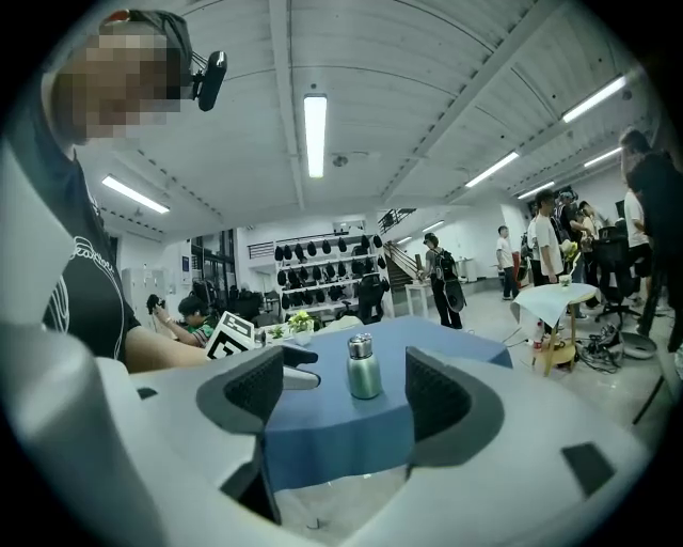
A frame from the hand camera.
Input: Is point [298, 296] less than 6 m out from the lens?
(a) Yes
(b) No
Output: a
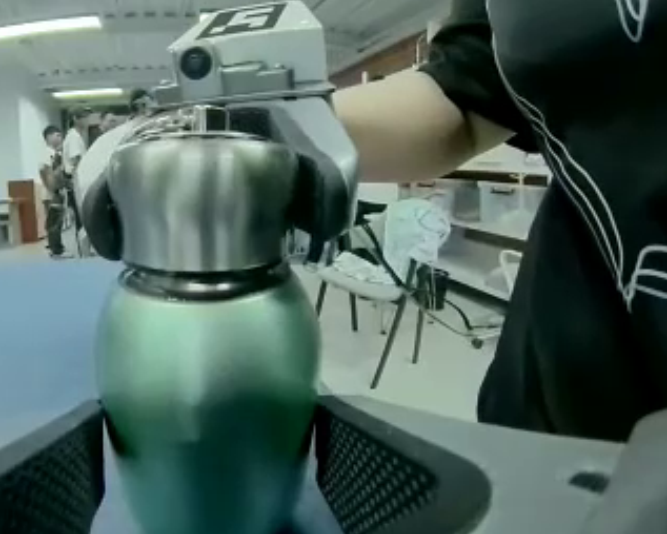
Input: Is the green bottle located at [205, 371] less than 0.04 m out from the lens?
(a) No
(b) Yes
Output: a
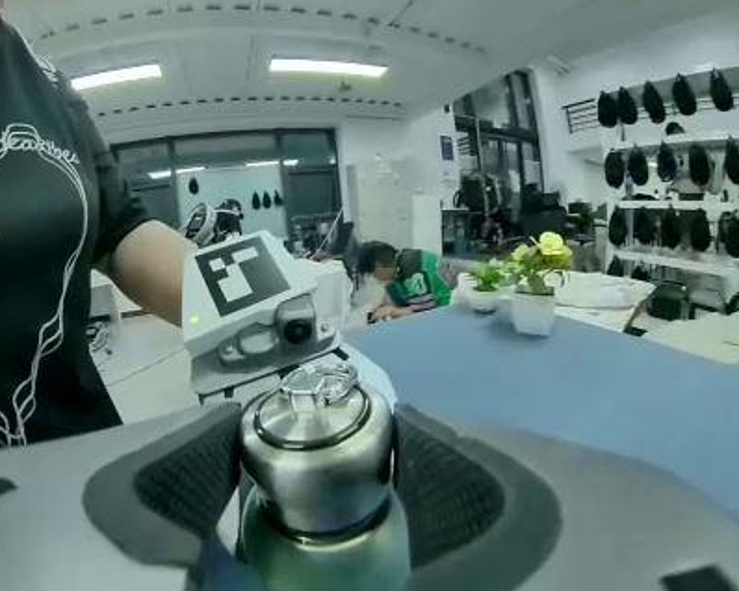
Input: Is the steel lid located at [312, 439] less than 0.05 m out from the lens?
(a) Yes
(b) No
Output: b
